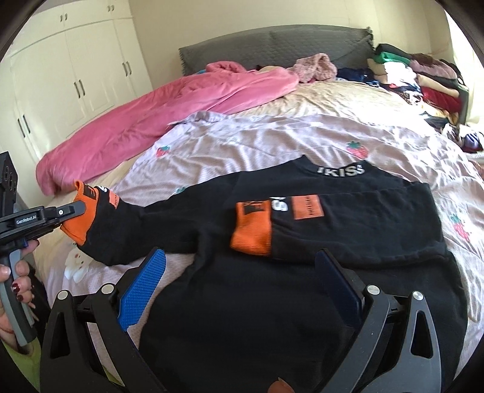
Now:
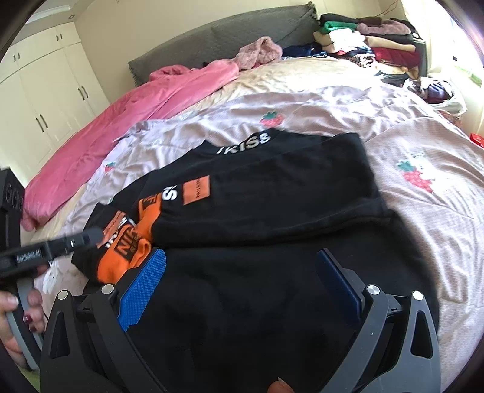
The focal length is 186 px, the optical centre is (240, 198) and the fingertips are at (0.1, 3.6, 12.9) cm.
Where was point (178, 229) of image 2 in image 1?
[304, 247]
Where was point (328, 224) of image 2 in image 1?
[418, 257]
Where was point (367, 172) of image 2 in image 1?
[437, 220]
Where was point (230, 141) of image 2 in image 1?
[324, 162]
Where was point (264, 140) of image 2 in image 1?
[360, 171]
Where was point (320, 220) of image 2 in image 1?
[413, 254]
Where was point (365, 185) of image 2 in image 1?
[436, 231]
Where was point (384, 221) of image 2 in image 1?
[445, 259]
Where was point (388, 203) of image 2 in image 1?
[447, 247]
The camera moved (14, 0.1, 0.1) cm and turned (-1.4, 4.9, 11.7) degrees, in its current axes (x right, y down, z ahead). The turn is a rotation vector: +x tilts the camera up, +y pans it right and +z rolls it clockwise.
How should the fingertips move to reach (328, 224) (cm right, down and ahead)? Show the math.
Match in image 1: (418, 257)
Lens distortion: too large to triangulate
Depth ≈ 16.5 cm
Right of the camera ≈ 8.6 cm
Down from the camera ≈ 2.5 cm
Offset = (right, down, depth) − fingertips = (8.6, 2.5, 16.5) − (0.1, 3.6, 12.9) = (8.5, -1.1, 3.6) cm
Between the fingers? no
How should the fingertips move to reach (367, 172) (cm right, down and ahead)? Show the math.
Match in image 1: (437, 220)
Lens distortion: too large to triangulate
Depth ≈ 18.5 cm
Right of the camera ≈ 15.3 cm
Down from the camera ≈ -3.1 cm
Offset = (right, down, depth) − fingertips = (15.3, -3.1, 18.5) − (0.1, 3.6, 12.9) = (15.2, -6.7, 5.6) cm
Between the fingers? no
